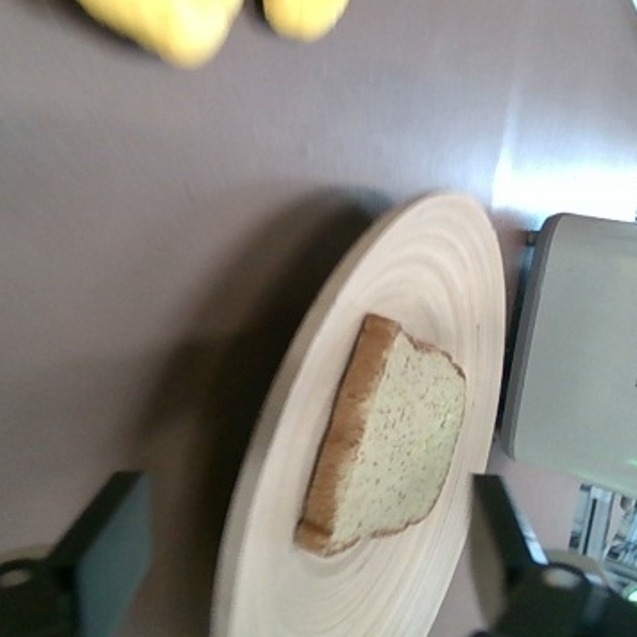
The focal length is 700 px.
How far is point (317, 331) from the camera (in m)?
0.232
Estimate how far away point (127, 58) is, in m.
0.206
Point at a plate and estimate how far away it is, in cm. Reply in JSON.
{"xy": [303, 618], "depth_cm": 29.6}
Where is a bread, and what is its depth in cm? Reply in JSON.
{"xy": [399, 407], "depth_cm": 29.6}
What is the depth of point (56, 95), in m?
0.189
